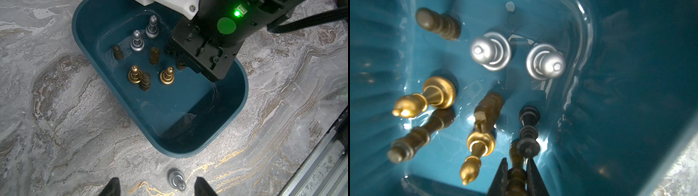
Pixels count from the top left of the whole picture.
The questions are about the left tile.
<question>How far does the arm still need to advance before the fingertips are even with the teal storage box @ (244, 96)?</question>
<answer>About 11.9 cm</answer>
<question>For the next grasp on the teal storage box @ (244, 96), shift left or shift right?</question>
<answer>Right</answer>
